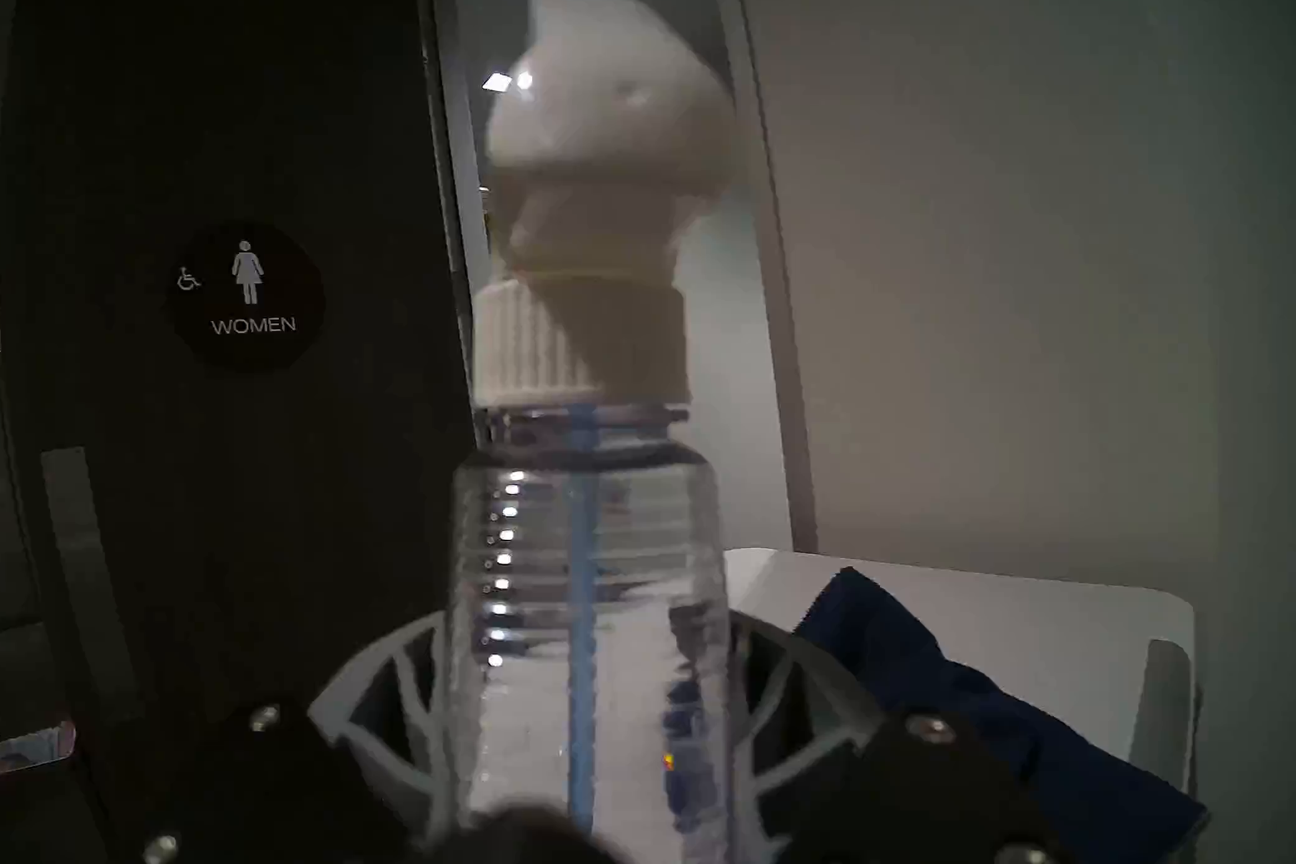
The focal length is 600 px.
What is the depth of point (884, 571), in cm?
60.9
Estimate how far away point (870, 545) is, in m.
0.716
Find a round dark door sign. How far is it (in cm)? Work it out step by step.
Location: (245, 295)
Endpoints: (170, 309), (321, 284)
Size in pixels = √((321 − 170)² + (309 − 284)²) = 153 px
True size ≈ 29.2 cm
Distance from the camera = focal length × true size / size in pixels = 600 × 29.2 / 153 = 114.5 cm
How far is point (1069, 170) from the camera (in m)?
0.473
